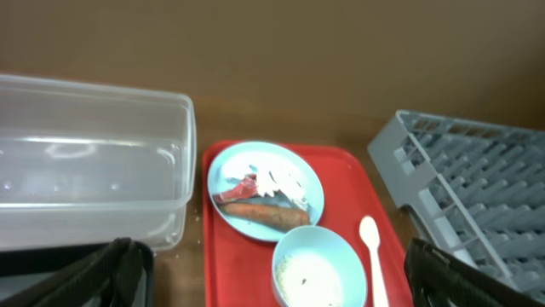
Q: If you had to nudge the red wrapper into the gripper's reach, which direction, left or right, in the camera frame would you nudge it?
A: Right.
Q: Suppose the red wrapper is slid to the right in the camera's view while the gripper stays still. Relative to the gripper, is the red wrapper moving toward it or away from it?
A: Toward it.
